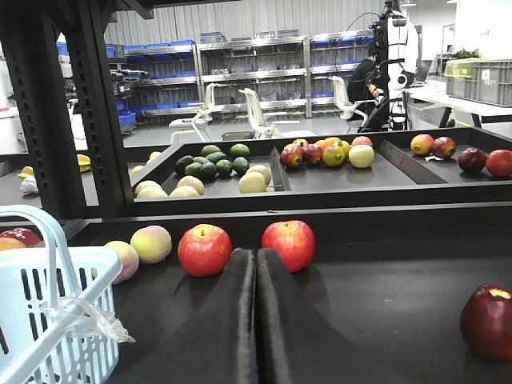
Which way and how far, on each of its three axes, should the hand travel to reach the basket at (42, 354), in m? Answer: 0.178 meters left, then 0.189 meters down, then 0.165 meters forward
